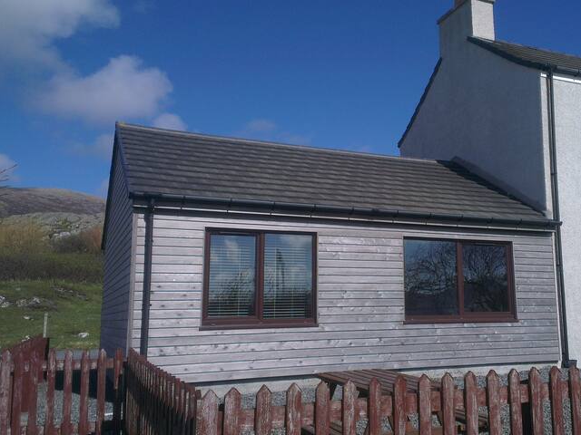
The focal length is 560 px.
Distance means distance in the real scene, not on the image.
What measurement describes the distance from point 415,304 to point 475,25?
919 centimetres

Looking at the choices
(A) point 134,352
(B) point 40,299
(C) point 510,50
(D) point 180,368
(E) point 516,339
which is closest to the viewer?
(A) point 134,352

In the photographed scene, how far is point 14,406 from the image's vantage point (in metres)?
6.20

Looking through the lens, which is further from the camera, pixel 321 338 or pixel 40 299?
pixel 40 299

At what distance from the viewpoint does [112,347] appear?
38.2 ft

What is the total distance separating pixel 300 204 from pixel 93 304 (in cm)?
2326

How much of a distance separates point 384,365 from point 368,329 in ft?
2.37

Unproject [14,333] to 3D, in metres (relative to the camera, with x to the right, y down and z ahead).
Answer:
(-11.31, 4.75, 23.27)

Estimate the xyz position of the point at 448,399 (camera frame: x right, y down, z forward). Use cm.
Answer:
(121, 140, 432)

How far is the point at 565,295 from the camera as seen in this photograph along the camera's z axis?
1179 centimetres

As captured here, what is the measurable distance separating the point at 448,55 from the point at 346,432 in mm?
14934

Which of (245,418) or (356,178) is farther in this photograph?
(356,178)

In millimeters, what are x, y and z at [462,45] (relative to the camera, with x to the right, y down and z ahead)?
(4909, -4909, 16040)

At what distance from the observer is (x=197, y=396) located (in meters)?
3.58

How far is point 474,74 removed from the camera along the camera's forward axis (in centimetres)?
1537

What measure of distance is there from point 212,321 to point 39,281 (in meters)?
25.2

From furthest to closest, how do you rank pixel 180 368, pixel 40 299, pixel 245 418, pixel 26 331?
pixel 40 299, pixel 26 331, pixel 180 368, pixel 245 418

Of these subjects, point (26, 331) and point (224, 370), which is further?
point (26, 331)

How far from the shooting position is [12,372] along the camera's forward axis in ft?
20.6

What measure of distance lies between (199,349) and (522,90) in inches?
379

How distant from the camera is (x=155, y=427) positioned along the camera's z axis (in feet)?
15.7

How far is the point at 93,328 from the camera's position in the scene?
24708mm

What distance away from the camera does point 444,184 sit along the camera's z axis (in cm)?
1321
